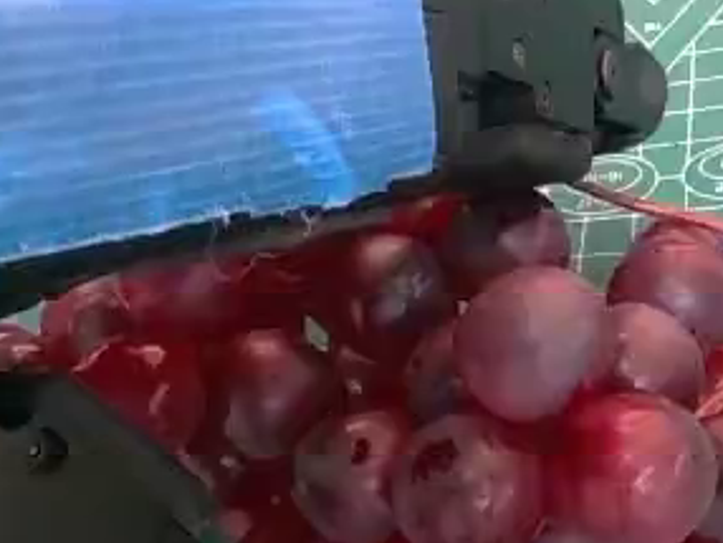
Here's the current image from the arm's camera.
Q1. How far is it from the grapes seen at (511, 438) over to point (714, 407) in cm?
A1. 3.0 centimetres

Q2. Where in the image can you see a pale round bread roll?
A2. This photo doesn't show any pale round bread roll.

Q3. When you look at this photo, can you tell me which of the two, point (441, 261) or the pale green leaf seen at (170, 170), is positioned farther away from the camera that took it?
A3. I can't find the pale green leaf in this picture.

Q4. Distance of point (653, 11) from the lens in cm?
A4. I'd say 23.9 centimetres.

